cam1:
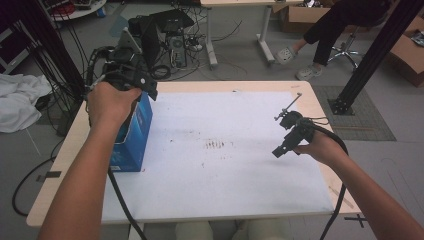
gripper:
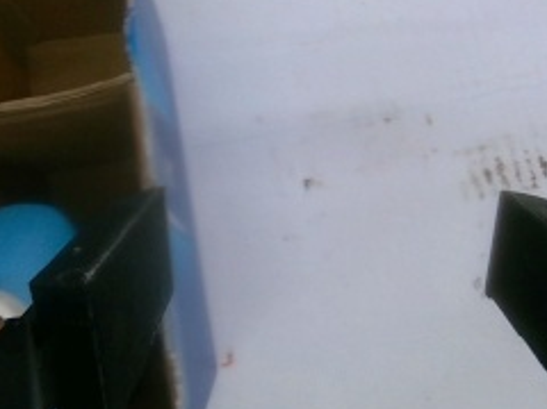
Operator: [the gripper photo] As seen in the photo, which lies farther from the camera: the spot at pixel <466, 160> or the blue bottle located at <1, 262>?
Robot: The spot at pixel <466, 160>
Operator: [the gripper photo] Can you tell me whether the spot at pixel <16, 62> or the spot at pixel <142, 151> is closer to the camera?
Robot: The spot at pixel <142, 151>
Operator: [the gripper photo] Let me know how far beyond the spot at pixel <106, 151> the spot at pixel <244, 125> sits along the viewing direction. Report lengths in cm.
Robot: 6.0 centimeters
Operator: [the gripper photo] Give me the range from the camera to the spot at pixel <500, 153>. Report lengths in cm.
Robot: 36.6 centimeters
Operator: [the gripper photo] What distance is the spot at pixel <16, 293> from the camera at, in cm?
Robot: 16.5 centimeters
